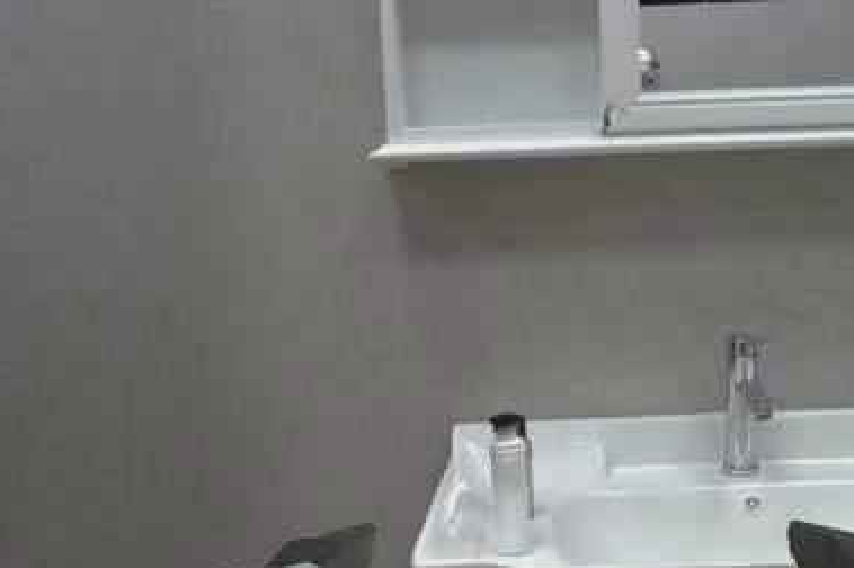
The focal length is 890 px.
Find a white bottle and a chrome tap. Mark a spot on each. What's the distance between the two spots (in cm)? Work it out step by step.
White bottle: at (512, 465), depth ≈ 90.0 cm
Chrome tap: at (746, 409), depth ≈ 115.3 cm
Gap in the image plane ≈ 30.1 cm
Depth gap = 115.3 − 90.0 = 25.3 cm
Distance = √(gap in the image plane² + depth gap²) = √(30.1² + 25.3²) = 39.3 cm
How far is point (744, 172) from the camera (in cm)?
119.7
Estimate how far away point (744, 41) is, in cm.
111.0
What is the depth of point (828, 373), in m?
1.233
